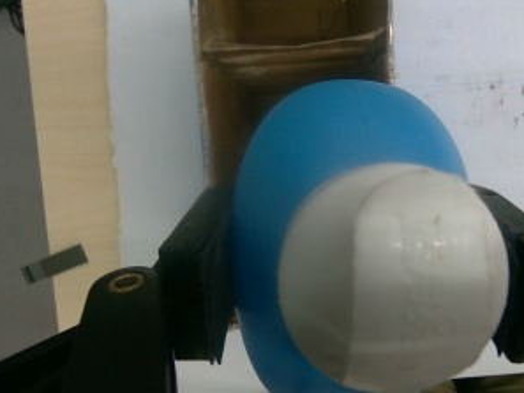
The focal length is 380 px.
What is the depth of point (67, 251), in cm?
39.2
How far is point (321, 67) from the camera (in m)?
0.264
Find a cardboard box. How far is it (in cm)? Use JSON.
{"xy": [291, 27], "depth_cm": 36.4}
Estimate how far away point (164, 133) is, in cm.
37.4
